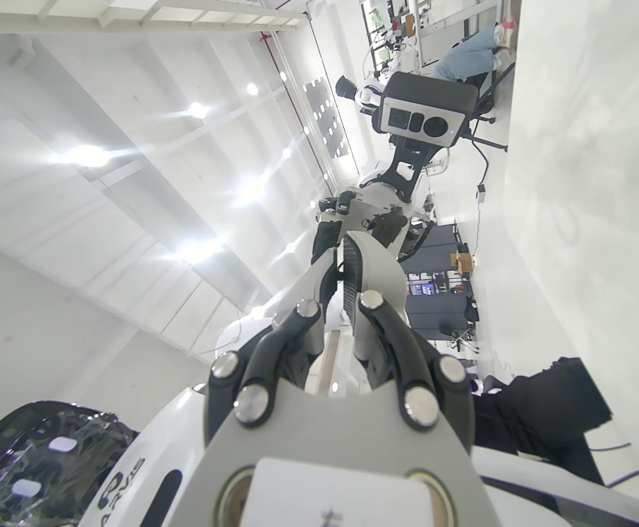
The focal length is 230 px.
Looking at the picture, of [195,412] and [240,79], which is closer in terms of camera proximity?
[195,412]

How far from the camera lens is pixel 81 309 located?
322.3 centimetres

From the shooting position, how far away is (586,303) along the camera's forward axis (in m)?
0.199

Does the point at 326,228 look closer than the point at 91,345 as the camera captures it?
Yes

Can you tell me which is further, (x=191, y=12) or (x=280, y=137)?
(x=280, y=137)

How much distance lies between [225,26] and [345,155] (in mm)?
3979

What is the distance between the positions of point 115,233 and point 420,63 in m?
4.820

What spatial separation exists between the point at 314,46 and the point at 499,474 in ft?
25.709

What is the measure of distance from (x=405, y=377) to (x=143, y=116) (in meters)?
5.392

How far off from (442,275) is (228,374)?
4.862 m

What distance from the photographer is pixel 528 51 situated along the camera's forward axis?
241mm

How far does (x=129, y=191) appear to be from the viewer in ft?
11.986

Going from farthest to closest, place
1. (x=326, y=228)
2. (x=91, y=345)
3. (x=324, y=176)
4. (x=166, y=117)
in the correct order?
1. (x=324, y=176)
2. (x=166, y=117)
3. (x=91, y=345)
4. (x=326, y=228)

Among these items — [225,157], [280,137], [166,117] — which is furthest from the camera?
[280,137]

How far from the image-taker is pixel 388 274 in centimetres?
9.9

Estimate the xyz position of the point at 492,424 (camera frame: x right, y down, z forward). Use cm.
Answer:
(57.2, 66.3, 82.9)

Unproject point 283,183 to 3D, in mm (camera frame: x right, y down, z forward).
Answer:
(-1508, -1714, 6030)

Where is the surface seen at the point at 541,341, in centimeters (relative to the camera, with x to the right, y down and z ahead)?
(175.2, 81.8, 192.4)

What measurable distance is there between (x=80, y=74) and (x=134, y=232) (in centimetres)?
232.4

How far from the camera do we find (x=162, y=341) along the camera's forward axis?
408.9 centimetres

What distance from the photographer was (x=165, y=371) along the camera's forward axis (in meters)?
4.065

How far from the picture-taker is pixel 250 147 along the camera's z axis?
5.234 meters

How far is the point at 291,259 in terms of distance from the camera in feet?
20.825
